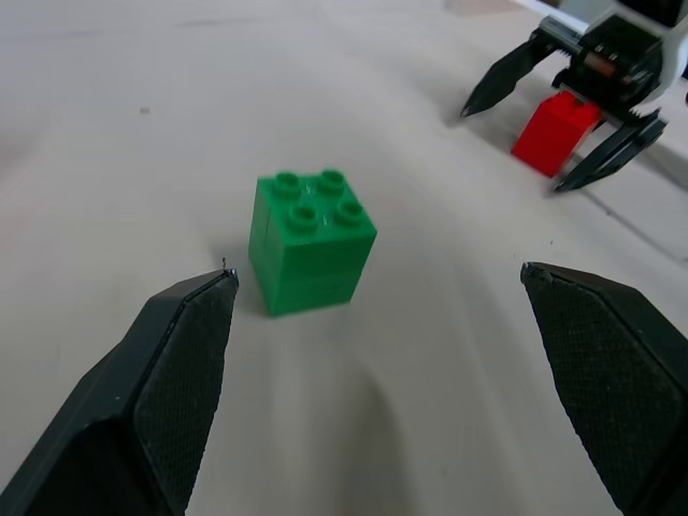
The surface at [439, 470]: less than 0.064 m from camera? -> No.
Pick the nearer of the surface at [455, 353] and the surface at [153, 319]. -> Looks like the surface at [153, 319].
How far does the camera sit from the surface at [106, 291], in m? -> About 0.138 m from the camera.
